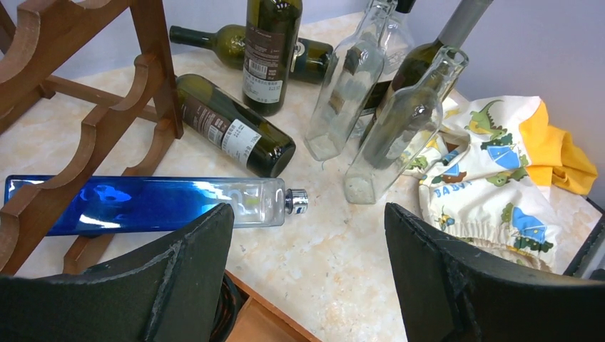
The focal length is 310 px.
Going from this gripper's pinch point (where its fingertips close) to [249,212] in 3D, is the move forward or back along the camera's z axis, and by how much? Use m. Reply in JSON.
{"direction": "forward", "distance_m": 0.218}

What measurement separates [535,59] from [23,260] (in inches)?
33.59

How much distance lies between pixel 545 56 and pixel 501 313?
75.5 centimetres

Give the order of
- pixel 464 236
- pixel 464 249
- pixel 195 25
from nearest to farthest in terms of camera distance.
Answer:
pixel 464 249 < pixel 464 236 < pixel 195 25

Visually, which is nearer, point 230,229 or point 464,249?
point 464,249

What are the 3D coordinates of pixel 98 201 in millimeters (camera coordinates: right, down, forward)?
(-214, 32, 312)

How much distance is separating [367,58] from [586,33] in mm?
491

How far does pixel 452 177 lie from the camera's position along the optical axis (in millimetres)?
504

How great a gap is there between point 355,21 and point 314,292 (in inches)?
26.85

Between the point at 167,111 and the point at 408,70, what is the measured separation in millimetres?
331

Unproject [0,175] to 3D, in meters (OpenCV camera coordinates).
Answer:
(-0.390, 0.006, 0.388)

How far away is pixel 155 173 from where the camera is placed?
0.435 metres

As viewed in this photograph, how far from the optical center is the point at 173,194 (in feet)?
1.112

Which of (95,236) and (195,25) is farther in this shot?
(195,25)

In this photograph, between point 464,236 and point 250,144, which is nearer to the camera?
point 250,144

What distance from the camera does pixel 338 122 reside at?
44.6 centimetres

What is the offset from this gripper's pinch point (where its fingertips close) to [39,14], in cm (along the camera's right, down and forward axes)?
(-17.4, -12.1, 4.9)

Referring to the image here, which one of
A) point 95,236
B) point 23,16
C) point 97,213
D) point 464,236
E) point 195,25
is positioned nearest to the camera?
point 23,16

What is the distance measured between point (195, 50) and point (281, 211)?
398mm

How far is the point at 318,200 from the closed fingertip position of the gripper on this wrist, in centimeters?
32.1

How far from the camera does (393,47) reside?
15.47 inches

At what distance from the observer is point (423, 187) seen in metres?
0.497

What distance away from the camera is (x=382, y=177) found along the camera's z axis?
422mm

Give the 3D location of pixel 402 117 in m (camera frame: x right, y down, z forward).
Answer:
(0.103, -0.058, 0.336)

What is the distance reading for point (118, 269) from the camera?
2.89 inches

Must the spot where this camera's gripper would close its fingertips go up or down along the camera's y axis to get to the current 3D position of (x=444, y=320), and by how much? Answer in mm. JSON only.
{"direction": "down", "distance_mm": 22}

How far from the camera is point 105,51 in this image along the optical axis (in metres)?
0.504
